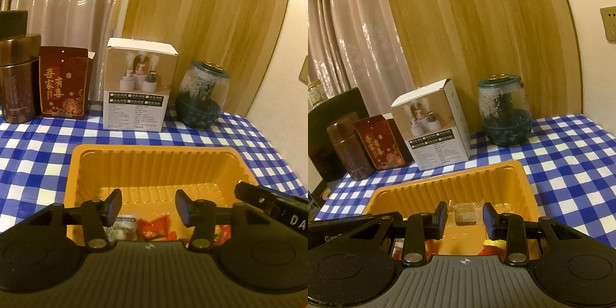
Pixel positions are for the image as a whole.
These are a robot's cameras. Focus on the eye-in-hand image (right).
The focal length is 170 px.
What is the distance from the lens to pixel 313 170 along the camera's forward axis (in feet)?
3.45

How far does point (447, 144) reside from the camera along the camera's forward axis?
40.6 centimetres

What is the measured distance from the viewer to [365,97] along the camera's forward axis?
132.9cm

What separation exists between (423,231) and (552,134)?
446mm

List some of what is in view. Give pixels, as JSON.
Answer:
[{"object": "clear-wrapped brown snack", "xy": [464, 214]}]

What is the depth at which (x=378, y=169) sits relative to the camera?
500 millimetres

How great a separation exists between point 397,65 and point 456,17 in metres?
1.04

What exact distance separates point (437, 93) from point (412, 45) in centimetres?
20.9

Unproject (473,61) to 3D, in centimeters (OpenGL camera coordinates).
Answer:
(3.1, 25.1, -43.6)

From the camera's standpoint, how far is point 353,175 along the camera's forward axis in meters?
0.48

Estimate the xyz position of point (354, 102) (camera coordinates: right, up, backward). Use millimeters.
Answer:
(-548, 271, -757)

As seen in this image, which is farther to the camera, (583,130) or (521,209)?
(583,130)

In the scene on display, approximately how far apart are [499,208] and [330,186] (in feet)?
3.17

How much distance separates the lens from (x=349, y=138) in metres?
0.44

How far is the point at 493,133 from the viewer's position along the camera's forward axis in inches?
16.58

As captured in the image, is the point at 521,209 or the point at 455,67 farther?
the point at 455,67

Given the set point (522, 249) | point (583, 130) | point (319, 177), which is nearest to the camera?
point (522, 249)

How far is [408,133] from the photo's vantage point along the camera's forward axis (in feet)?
1.31
